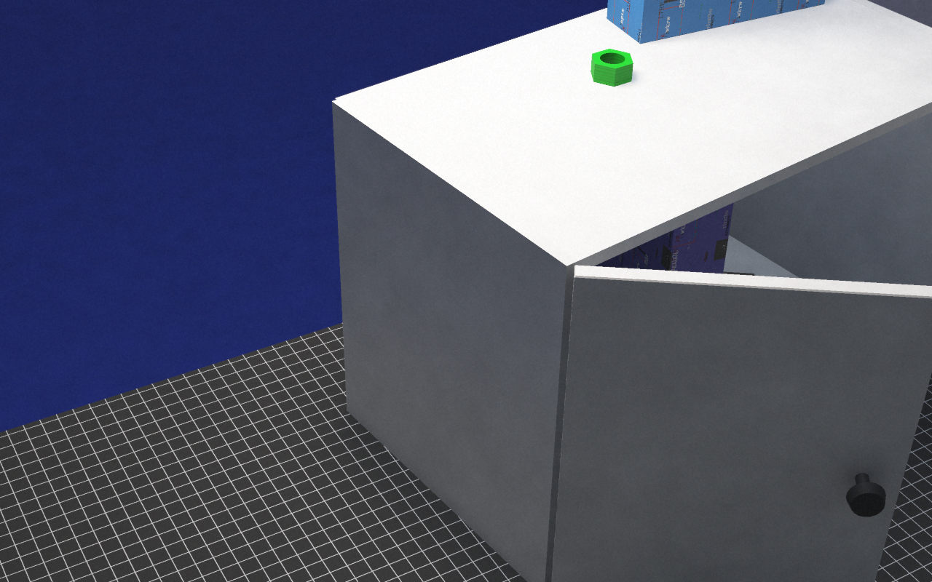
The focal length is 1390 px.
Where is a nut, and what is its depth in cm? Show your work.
Position in the image: (611, 67)
Opposite edges: (591, 66), (632, 69)
Size in pixels = sqrt((632 - 591)^2 + (69 - 66)^2) = 41 px
True size: about 3.4 cm
Depth = focal length * true size / size in pixels = 1390 * 3.4 / 41 = 115.3 cm
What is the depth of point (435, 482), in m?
1.213
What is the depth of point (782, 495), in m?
1.026
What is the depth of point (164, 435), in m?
1.280
